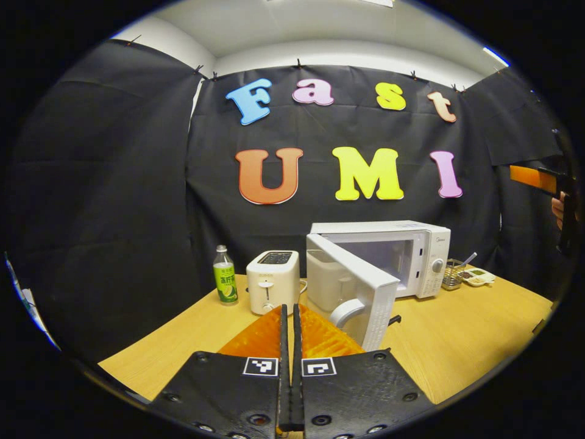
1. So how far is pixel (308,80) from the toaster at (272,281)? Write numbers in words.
One hundred eleven centimetres
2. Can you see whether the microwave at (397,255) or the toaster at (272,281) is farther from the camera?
The microwave
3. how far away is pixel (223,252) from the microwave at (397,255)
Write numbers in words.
Fifty-three centimetres
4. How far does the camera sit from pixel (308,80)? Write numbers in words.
Eighty-one centimetres
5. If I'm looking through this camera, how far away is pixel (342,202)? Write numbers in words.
Eighty-four centimetres
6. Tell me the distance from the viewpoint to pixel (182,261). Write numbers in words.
Seventy-three centimetres
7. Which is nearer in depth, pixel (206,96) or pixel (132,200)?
Pixel (132,200)
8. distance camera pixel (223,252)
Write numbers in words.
Fifty centimetres
